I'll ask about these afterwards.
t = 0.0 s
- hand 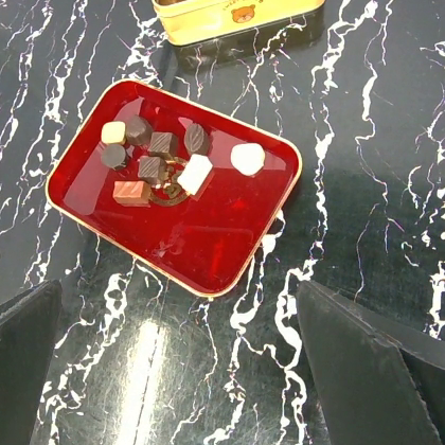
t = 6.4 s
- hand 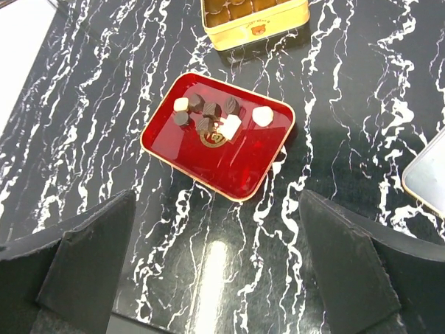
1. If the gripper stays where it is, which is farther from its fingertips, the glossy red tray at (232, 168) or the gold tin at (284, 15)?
The gold tin
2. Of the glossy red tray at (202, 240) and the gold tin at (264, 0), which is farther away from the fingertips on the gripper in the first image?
The gold tin
